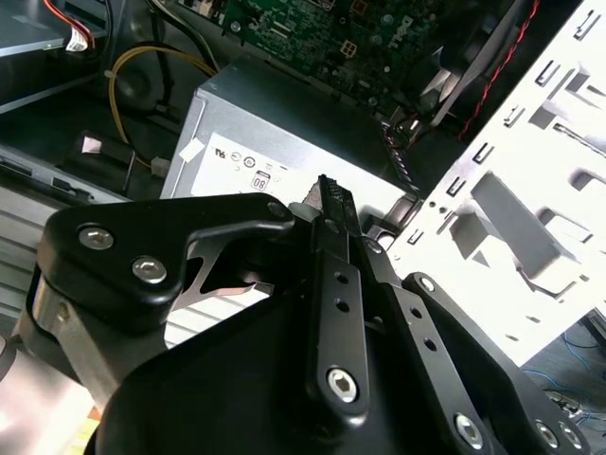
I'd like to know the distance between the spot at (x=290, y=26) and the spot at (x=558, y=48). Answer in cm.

around 20.3 cm

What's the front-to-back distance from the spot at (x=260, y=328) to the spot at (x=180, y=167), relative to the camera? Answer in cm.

around 13.9 cm

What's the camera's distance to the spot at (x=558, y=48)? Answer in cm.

around 16.6 cm

